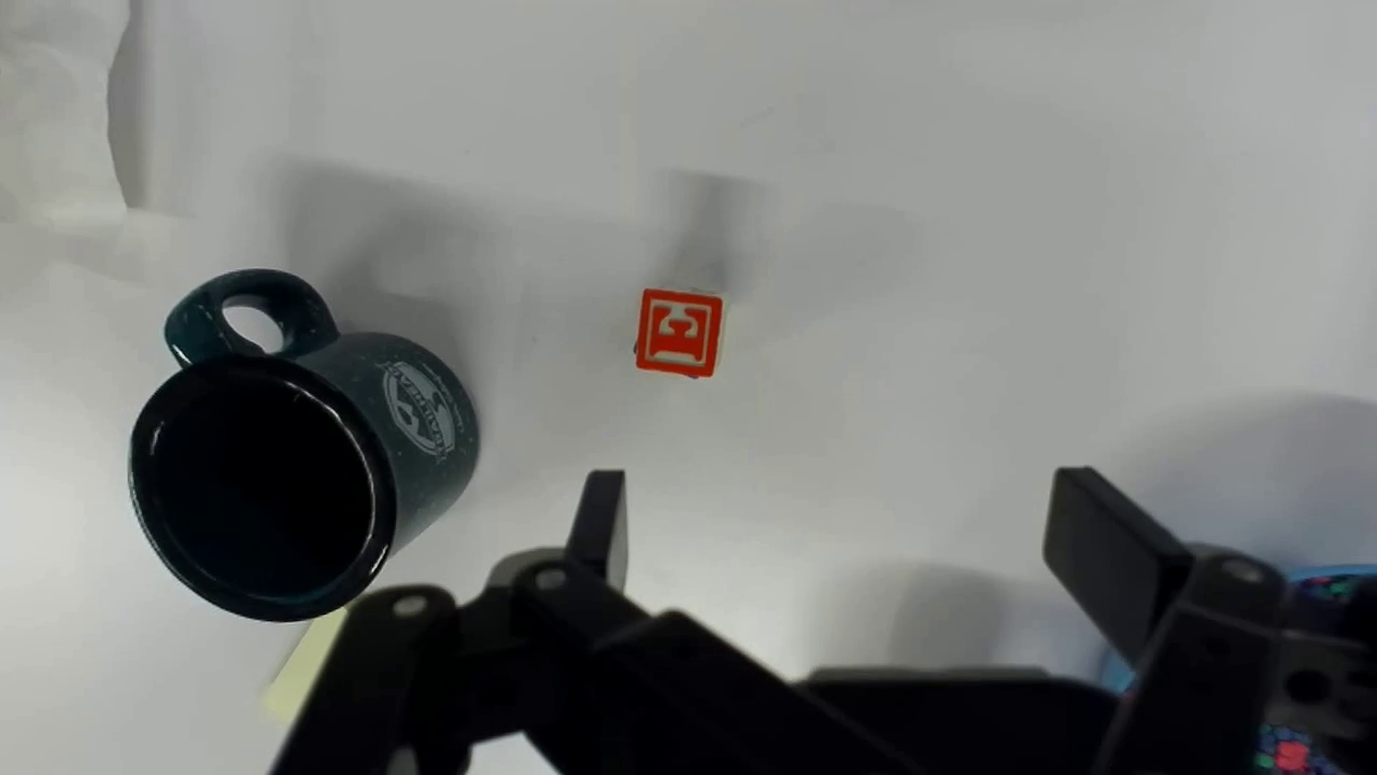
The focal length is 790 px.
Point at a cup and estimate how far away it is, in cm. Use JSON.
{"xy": [303, 445], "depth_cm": 30.7}
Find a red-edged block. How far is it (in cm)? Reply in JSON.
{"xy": [681, 315], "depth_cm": 27.2}
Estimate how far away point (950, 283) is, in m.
0.328
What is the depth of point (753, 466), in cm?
35.7
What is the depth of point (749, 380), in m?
0.349
